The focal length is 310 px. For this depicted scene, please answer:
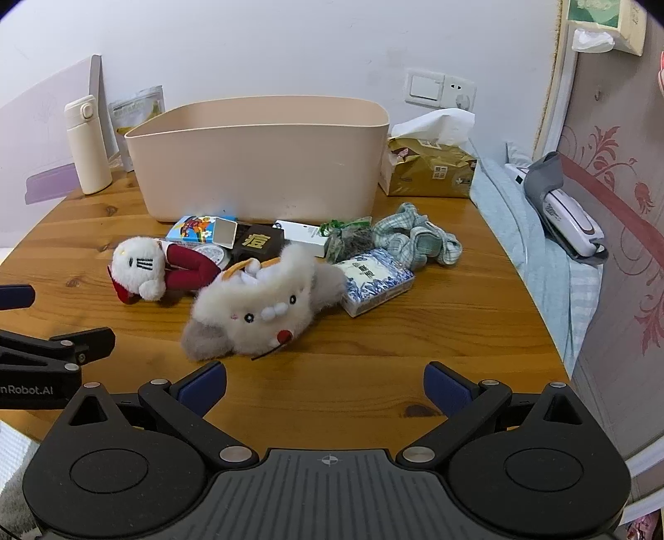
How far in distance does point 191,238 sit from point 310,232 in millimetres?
118

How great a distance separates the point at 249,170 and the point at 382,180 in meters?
0.198

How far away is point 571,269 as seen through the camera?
1.382 feet

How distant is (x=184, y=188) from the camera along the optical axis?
0.297m

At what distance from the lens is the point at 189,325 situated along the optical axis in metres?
0.208

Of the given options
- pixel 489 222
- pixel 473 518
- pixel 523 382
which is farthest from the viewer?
pixel 489 222

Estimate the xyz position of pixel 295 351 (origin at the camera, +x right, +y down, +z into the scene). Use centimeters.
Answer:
(-2.4, 4.2, 21.5)

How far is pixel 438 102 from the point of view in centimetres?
59.5

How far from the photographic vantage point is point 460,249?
0.919 ft

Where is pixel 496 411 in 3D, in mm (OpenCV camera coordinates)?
(46, 32, 72)

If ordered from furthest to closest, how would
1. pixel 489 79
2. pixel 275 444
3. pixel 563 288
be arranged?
1. pixel 489 79
2. pixel 563 288
3. pixel 275 444

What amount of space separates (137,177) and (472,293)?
37.5 cm

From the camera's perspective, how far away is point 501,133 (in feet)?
2.071

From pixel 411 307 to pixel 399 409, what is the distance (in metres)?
0.094

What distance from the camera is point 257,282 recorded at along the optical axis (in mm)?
199

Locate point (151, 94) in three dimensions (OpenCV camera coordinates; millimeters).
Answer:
(-343, -380, 433)

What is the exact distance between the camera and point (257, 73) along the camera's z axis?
1.835 ft

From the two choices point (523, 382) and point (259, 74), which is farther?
point (259, 74)

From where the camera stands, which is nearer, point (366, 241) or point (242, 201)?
point (366, 241)

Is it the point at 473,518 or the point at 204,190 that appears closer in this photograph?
the point at 473,518

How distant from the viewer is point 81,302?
234 millimetres

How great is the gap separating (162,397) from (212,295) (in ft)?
0.411

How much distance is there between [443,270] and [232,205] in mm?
225
